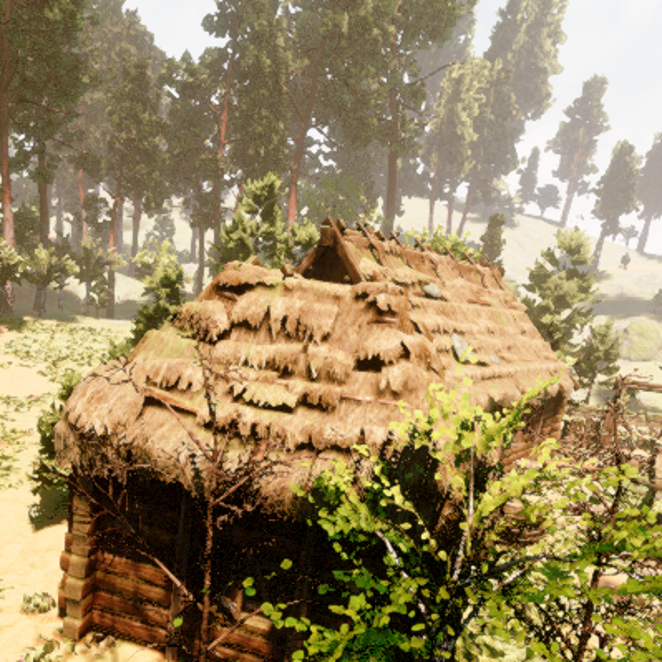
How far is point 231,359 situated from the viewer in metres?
8.40

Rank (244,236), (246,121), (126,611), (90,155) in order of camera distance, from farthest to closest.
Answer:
(246,121), (90,155), (244,236), (126,611)

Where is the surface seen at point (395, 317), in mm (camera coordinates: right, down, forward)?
(1016, -178, 8722)

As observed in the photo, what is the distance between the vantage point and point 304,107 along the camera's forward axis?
6328cm

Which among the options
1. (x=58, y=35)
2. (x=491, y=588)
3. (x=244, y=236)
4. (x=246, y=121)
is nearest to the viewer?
(x=491, y=588)

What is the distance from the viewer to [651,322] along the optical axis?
7758 centimetres

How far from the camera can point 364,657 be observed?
14.1ft

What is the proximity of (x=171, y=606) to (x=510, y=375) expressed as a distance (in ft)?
46.0

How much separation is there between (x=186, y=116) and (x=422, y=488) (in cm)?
5735

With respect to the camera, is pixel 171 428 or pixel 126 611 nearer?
pixel 171 428

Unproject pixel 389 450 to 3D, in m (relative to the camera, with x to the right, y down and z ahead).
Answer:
(0.78, 1.66, 7.24)

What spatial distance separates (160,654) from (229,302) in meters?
6.10

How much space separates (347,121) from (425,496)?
57719 mm

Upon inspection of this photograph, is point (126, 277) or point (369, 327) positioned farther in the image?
point (126, 277)

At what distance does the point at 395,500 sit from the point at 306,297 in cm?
391

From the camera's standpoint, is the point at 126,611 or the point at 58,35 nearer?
the point at 126,611

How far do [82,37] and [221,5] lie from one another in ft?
46.0

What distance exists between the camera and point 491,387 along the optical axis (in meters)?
17.2

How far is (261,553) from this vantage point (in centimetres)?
817

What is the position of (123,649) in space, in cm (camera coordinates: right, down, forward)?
(-352, 541, 837)

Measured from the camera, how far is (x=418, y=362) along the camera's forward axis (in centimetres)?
826

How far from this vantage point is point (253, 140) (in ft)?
181

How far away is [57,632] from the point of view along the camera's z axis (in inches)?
329
